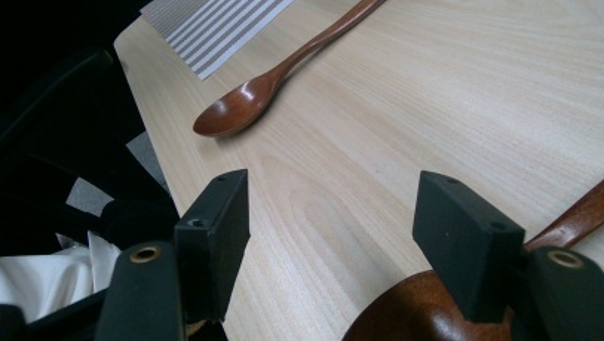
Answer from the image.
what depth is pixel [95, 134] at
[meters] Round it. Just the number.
0.41

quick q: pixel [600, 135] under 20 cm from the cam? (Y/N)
Y

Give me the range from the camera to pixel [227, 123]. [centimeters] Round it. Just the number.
22

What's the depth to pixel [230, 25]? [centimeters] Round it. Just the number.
33

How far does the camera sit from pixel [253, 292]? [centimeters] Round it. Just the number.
16

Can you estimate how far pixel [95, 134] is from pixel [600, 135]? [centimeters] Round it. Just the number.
48

